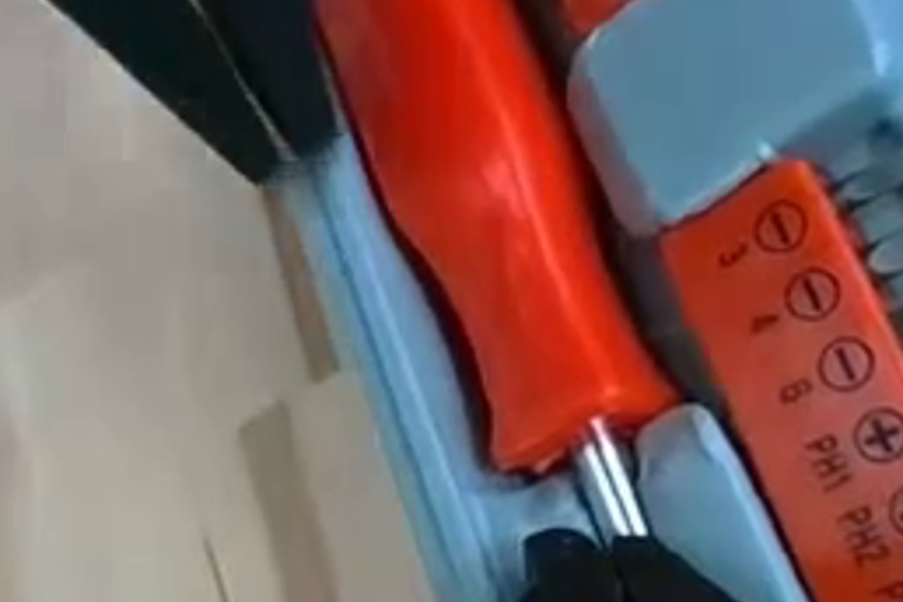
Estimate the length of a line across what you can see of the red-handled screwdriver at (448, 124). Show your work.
True size ≈ 2.2 cm
Edge pixels: (365, 160), (549, 83)
Size in the image = √((549 − 365)² + (160 − 83)²) = 199 px
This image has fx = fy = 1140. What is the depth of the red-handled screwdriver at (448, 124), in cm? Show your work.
Depth = focal length × true size / size in the image = 1140 × 2.2 / 199 = 12.6 cm
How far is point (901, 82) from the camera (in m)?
0.107
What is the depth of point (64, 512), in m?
0.179
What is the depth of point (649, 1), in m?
0.118
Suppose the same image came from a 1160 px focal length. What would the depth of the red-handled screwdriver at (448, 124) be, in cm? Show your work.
Depth = focal length × true size / size in the image = 1160 × 2.2 / 199 = 12.8 cm
